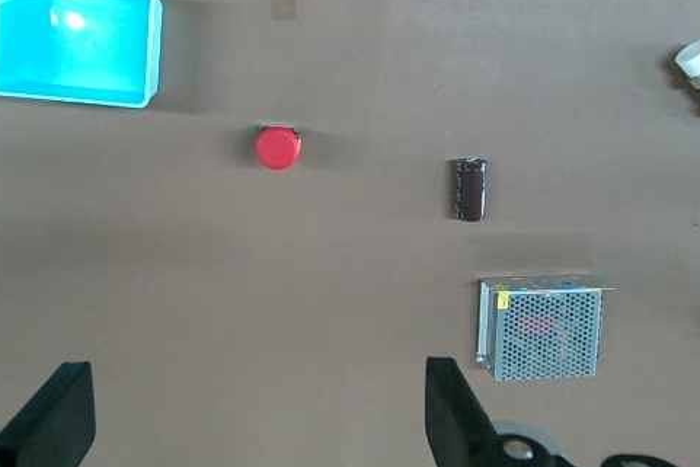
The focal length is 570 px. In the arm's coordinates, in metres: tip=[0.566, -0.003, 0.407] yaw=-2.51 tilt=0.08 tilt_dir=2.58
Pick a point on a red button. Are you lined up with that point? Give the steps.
Red button: at (278, 146)
Spot straight below the gripper: (274, 166)
Gap right in the picture ≈ 0.004 m
Gap up in the picture ≈ 0.018 m
Picture right, in the arm's axes = (cos(yaw), sin(yaw)) = (cos(-2.51), sin(-2.51)) = (-0.807, -0.590)
Picture up, in the arm's axes = (-sin(yaw), cos(yaw)) = (0.590, -0.807)
Move = gap right × picture right + gap up × picture up = 0.004 × (-0.807, -0.590) + 0.018 × (0.590, -0.807) = (0.007, -0.017) m
New position = tip + move = (0.566, -0.003) + (0.007, -0.017) = (0.573, -0.020) m
Distance to move = √(0.007² + (-0.017)²) = 0.018 m
Lined up (within 0.02 m)? 0.018 < 0.02, so yes
